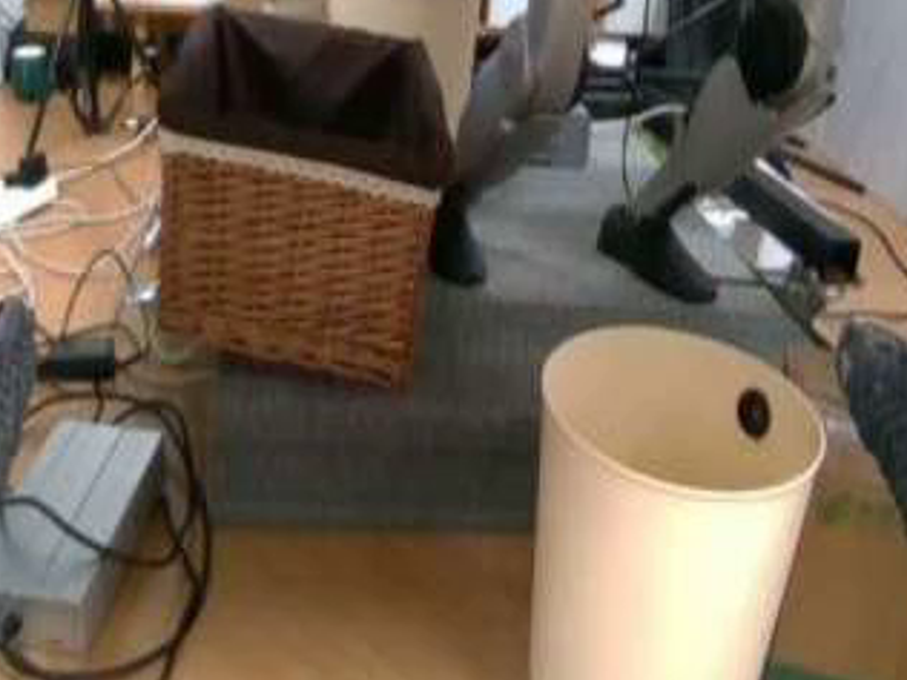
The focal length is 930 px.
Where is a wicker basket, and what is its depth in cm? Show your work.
Pixel: (297, 259)
Endpoints: (164, 236), (423, 288)
Span in pixels = sqrt((423 - 164)**2 + (288 - 236)**2) = 264 px
Real span ~ 29.2 cm
Depth = focal length * real span / span in pixels = 930 * 29.2 / 264 = 102.9 cm
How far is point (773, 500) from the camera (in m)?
0.678
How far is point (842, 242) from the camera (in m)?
1.404
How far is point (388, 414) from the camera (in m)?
1.045
